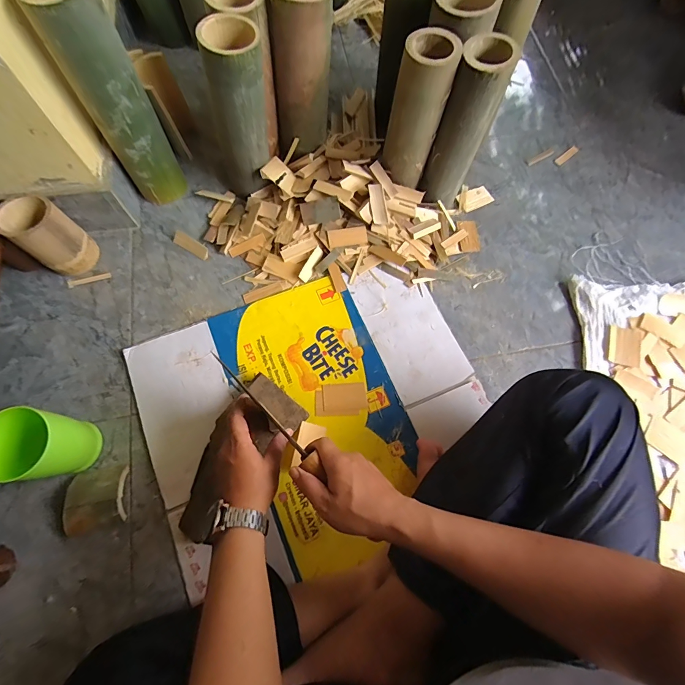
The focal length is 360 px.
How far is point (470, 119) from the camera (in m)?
0.582
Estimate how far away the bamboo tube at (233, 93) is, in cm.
60.5
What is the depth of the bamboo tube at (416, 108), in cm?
59.7
